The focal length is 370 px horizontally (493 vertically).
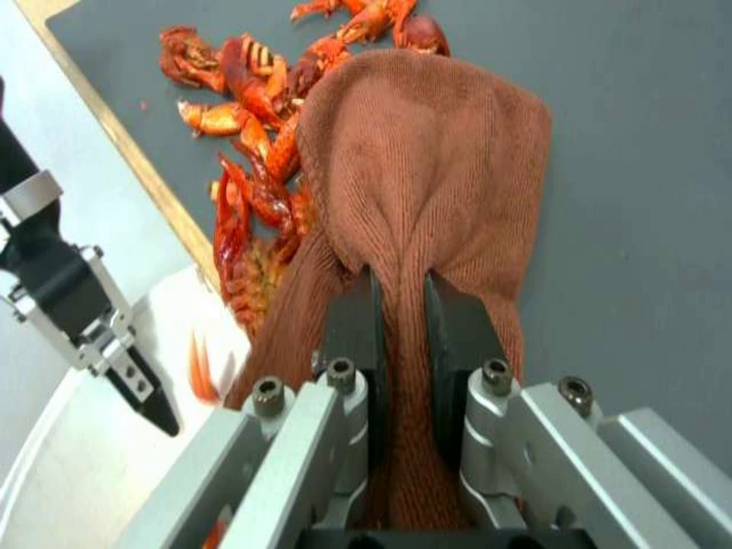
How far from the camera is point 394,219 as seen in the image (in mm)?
135

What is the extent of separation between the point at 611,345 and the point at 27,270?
28.4 cm

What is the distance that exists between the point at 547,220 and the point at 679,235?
0.056 meters

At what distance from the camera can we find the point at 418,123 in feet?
0.545

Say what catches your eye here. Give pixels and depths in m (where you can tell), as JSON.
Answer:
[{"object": "towel", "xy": [427, 175], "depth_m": 0.149}, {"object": "shrimp", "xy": [252, 160]}]

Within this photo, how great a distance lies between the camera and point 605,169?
19.3cm

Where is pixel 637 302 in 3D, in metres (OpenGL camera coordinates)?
(0.116, -0.009, -0.159)

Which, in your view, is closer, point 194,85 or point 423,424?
point 423,424

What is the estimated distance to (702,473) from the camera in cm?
6.3

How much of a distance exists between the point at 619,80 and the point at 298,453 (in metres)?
0.251

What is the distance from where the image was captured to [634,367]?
0.481ft

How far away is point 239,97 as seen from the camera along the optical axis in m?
0.245

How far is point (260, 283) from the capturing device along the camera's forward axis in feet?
0.592

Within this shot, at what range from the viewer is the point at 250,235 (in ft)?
0.627

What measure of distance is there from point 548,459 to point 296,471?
46 mm

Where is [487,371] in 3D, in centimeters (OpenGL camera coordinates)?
(2.8, -1.7, -8.5)

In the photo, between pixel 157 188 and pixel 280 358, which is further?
pixel 157 188

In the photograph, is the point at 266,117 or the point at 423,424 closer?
the point at 423,424
